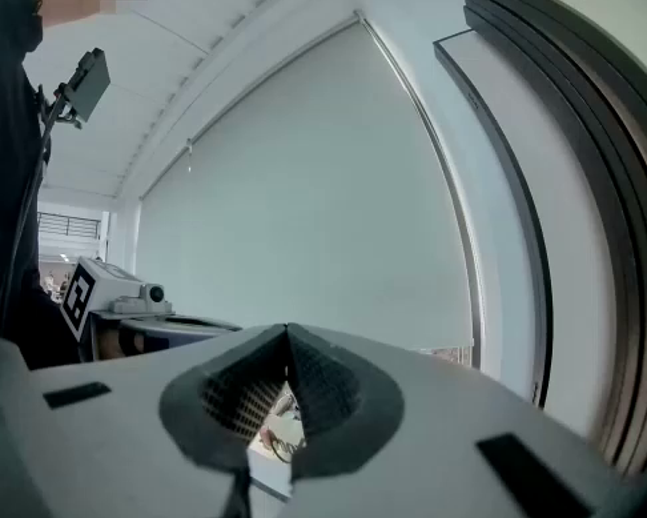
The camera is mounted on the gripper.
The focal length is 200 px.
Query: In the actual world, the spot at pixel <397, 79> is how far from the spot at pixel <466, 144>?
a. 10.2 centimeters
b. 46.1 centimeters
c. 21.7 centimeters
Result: b. 46.1 centimeters
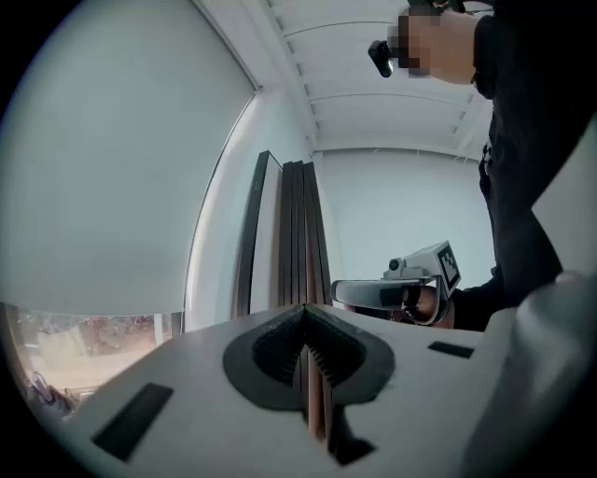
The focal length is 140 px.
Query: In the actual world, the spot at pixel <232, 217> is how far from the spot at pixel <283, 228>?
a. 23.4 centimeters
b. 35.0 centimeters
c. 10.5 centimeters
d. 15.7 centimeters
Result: a. 23.4 centimeters
